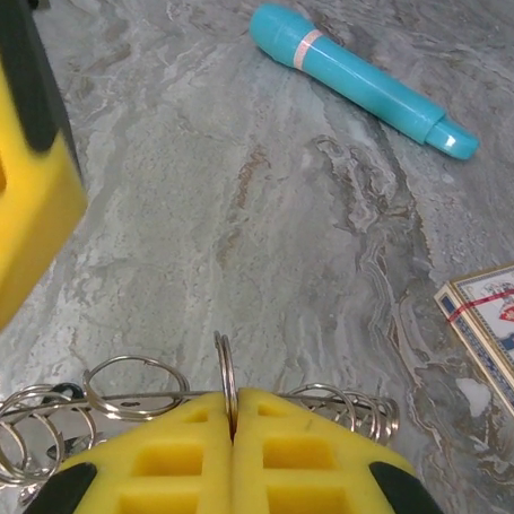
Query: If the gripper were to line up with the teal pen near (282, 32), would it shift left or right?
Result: From what I can see, right.
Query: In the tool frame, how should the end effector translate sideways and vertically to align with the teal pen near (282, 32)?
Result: The gripper should go 2.0in right and 3.1in up.
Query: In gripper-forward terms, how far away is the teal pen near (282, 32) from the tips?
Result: 15.0in from the fingertips.
